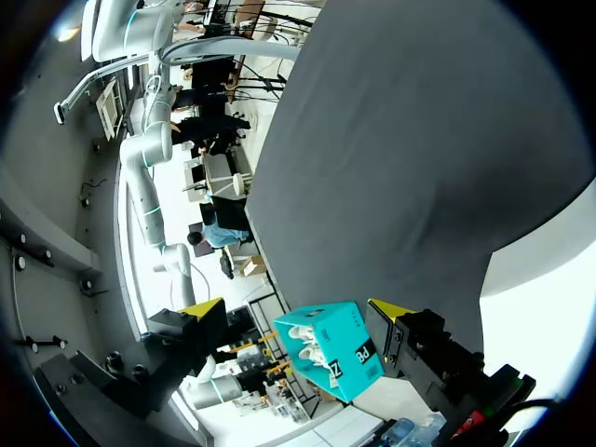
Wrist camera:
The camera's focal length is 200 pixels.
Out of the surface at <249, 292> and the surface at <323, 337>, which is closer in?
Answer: The surface at <323, 337>, I think.
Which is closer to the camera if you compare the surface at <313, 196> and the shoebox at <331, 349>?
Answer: That would be the shoebox at <331, 349>.
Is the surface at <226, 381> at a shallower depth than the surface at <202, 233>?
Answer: yes
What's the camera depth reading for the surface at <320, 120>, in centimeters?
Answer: That's 44.9 cm.
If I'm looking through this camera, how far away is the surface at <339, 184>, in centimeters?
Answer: Somewhere near 46.4 cm.
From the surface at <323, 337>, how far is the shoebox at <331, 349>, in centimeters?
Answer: It's about 4.3 cm.
